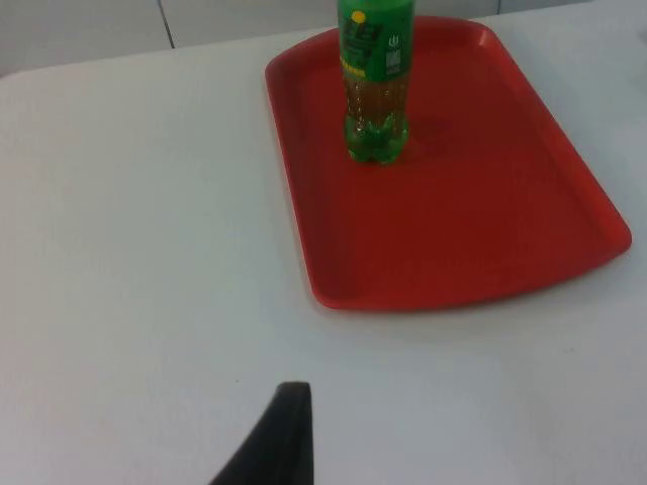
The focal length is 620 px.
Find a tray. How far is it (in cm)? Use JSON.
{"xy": [505, 244], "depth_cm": 50.5}
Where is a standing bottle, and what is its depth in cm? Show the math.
Pixel: (377, 82)
Endpoints: (346, 81), (407, 81)
Size in pixels = 407 − 346 = 61 px
Real size ≈ 5.1 cm
Distance from the camera = focal length × real size ÷ size in pixels = 620 × 5.1 ÷ 61 = 51.8 cm
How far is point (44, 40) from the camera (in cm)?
69.7
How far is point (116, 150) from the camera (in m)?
0.615
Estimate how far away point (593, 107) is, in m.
0.615
